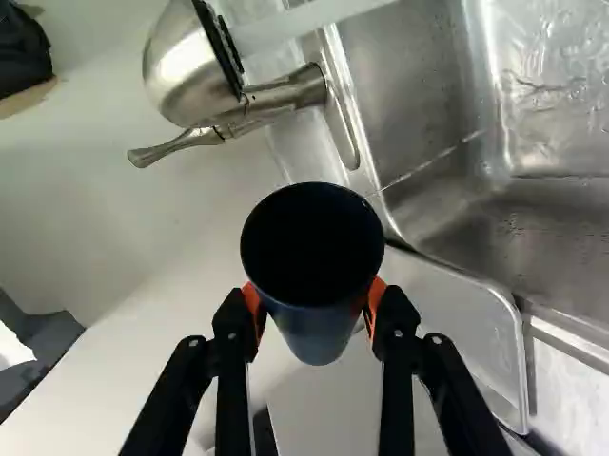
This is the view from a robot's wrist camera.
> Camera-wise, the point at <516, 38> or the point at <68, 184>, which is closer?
the point at <516, 38>
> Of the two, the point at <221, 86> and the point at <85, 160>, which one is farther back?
the point at <85, 160>
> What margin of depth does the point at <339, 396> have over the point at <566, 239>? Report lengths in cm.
16.5 centimeters
